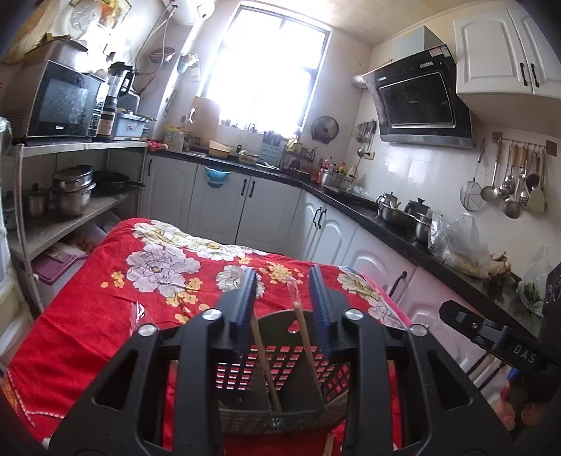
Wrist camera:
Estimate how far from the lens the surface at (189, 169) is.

145.6 cm

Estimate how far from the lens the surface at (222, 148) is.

179.7 cm

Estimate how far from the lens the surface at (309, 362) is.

18.4 cm

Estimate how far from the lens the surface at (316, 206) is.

140.1 cm

